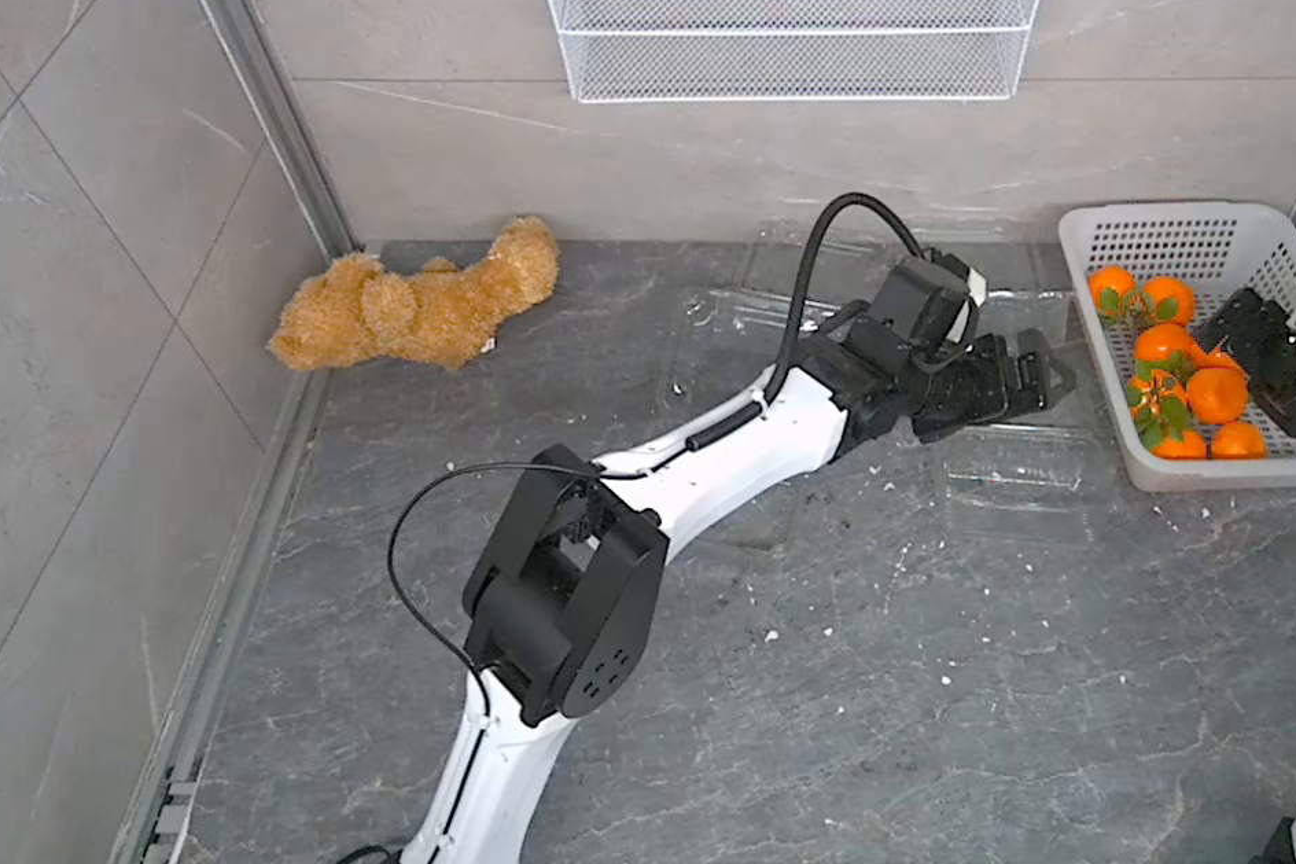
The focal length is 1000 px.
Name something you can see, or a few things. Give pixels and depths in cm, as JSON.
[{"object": "brown teddy bear", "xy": [361, 307], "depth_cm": 98.8}]
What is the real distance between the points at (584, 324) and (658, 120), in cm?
24.9
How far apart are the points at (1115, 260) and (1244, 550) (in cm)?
35.5
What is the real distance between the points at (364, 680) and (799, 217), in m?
0.692
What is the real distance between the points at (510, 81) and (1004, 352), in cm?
62.1
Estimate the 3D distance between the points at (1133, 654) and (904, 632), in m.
0.208
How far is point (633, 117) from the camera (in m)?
1.125
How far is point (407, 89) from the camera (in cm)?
109.0
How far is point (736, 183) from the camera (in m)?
1.197
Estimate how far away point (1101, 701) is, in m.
0.884
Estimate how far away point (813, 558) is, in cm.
96.8
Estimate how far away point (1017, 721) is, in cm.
87.0
